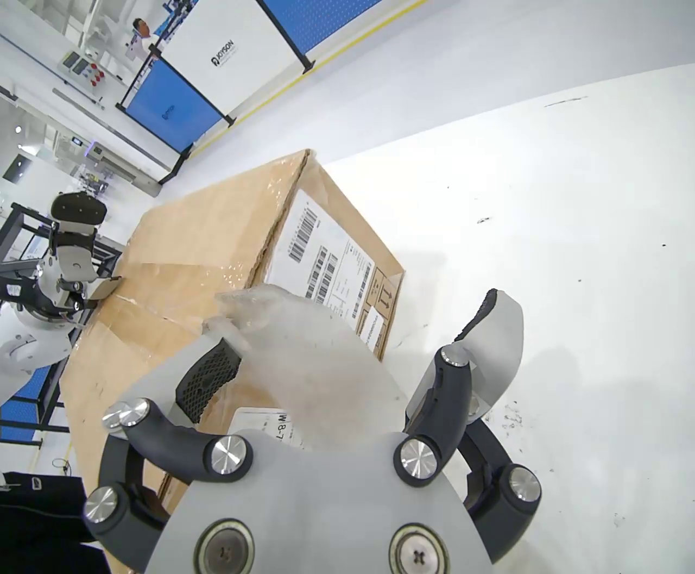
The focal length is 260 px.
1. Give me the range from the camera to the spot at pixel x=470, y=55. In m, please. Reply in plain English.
The spot at pixel x=470, y=55 is at a depth of 1.301 m.
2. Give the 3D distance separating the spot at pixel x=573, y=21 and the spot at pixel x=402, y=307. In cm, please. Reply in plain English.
Between the spot at pixel x=573, y=21 and the spot at pixel x=402, y=307, the distance is 173.3 cm.
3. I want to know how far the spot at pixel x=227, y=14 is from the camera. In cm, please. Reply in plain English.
The depth of the spot at pixel x=227, y=14 is 228.1 cm.
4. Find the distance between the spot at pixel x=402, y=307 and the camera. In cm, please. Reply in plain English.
Relative to the camera, the spot at pixel x=402, y=307 sits at a depth of 26.2 cm.
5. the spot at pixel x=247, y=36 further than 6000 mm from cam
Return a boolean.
False
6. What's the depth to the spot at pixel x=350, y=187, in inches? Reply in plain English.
In this image, the depth of the spot at pixel x=350, y=187 is roughly 15.1 in.
